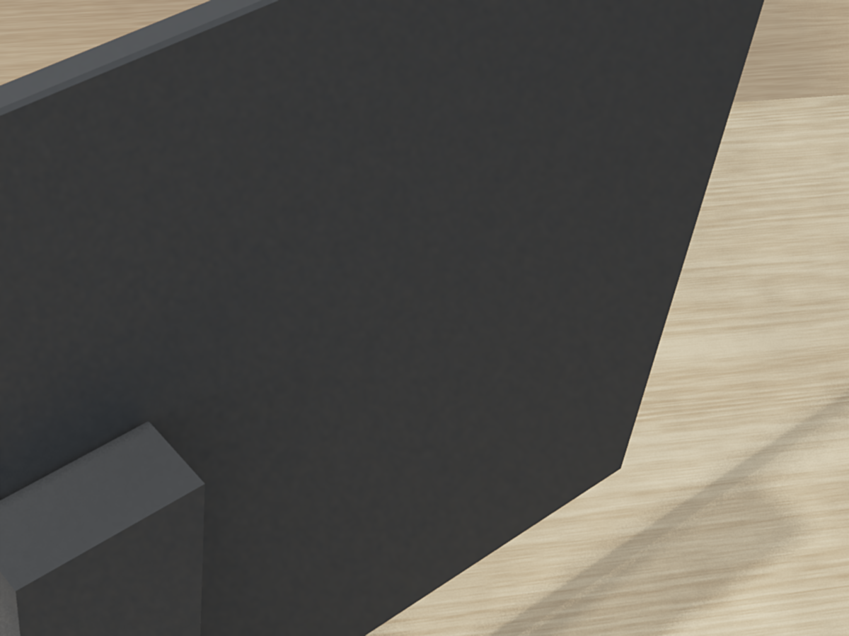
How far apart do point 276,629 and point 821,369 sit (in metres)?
0.39

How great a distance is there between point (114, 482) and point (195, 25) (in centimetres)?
12.7

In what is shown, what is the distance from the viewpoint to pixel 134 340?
444 mm

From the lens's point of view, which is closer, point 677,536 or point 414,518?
point 414,518

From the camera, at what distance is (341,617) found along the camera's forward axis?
63.2cm

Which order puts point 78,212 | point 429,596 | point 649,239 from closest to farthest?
point 78,212
point 649,239
point 429,596

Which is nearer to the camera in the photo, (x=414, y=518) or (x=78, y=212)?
(x=78, y=212)

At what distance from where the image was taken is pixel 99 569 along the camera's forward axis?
44.8 cm

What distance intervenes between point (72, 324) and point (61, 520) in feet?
0.17

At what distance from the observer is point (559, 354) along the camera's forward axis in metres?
0.61

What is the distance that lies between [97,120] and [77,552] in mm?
114

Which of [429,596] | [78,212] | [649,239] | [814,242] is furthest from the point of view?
[814,242]

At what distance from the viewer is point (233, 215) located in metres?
0.44

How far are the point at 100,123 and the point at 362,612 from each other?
11.79 inches

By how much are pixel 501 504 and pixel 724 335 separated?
273mm

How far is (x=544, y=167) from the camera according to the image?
52.5cm

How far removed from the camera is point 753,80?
6.614 ft

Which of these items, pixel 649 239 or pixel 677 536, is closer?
pixel 649 239

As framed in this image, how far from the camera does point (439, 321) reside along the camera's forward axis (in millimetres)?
542

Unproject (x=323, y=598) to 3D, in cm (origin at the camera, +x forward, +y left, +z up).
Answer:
(61.2, 3.4, -9.6)

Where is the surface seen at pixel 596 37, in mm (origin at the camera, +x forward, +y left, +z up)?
(499, -48, 78)

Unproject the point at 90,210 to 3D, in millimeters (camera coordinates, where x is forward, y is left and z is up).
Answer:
(401, 74, 24)

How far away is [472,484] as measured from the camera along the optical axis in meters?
0.63
